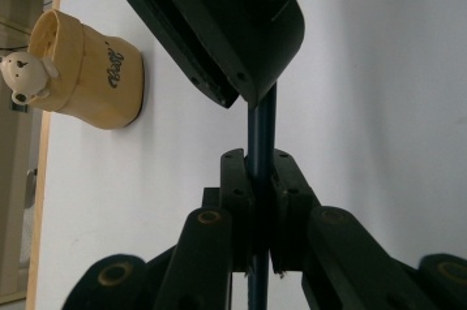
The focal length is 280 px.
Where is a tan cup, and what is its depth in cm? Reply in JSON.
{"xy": [88, 69], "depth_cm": 21.6}
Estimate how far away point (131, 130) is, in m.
0.264
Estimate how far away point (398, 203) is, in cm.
12.6
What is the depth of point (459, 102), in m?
0.116
